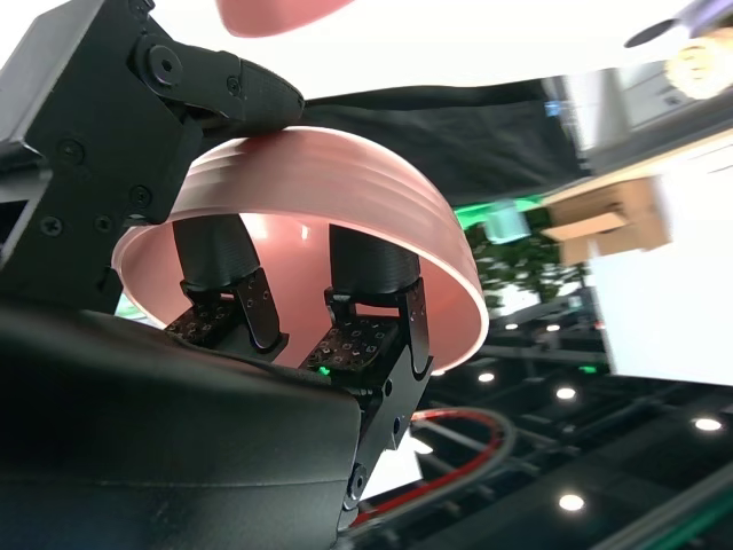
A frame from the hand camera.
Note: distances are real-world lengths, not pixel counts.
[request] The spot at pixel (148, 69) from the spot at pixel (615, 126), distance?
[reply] 1.91 m
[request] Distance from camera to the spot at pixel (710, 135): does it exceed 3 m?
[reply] no
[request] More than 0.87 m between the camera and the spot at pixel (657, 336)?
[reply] yes
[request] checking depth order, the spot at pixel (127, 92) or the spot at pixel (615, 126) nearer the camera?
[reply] the spot at pixel (127, 92)
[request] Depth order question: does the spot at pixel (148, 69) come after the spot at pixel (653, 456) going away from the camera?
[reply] no
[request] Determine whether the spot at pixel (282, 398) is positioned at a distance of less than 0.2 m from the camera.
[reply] yes
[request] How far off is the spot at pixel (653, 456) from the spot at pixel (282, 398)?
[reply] 3.87 m
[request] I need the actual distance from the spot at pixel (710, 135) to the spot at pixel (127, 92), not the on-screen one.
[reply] 1.70 m
